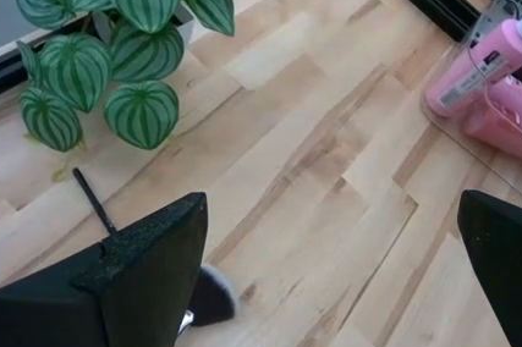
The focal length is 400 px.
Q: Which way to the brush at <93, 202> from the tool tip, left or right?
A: Left.
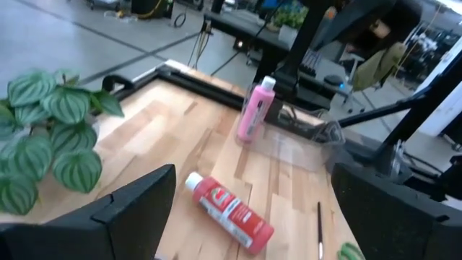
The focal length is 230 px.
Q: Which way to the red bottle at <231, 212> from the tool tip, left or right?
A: Left.
